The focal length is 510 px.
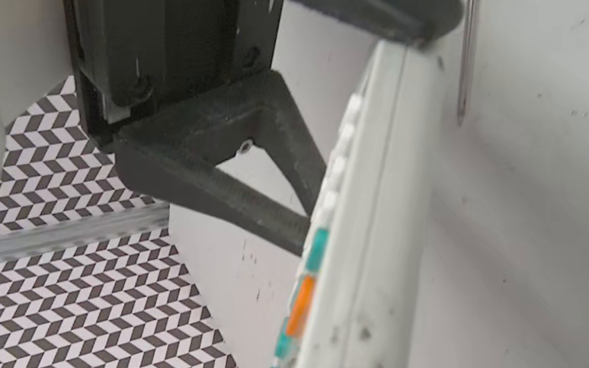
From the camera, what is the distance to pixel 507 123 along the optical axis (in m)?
0.34

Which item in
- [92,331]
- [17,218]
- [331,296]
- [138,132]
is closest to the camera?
[331,296]

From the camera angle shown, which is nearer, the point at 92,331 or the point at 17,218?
the point at 92,331

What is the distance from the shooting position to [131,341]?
2.376 ft

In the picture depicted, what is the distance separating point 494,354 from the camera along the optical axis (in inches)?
13.96

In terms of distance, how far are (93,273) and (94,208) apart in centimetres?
11.6

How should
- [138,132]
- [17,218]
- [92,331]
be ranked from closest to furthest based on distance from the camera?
[138,132]
[92,331]
[17,218]

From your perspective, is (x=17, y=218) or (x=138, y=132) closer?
(x=138, y=132)

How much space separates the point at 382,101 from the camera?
11.2cm

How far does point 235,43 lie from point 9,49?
0.241 ft

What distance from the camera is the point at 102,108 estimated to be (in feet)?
0.57

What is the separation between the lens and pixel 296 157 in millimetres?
179

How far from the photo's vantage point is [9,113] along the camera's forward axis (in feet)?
0.50

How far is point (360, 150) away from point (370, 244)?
2.1 cm

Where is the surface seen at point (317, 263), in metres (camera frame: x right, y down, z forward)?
(0.004, 0.013, 0.089)

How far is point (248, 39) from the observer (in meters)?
0.19

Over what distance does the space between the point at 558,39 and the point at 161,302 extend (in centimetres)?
63.9

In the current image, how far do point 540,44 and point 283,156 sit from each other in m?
0.19

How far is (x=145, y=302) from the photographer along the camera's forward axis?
0.78m

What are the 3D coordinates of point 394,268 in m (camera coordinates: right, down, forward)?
(0.016, 0.013, 0.086)

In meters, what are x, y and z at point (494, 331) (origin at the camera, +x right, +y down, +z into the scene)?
(0.130, 0.094, 0.353)

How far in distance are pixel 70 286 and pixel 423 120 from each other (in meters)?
0.78
